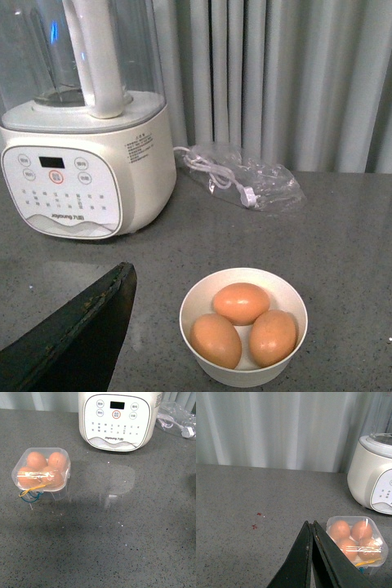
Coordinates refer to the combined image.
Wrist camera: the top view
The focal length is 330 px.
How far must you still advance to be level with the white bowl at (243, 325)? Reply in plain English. Only counting the approach direction, the white bowl at (243, 325) is forward of the fingertip plane by 14.1 centimetres.
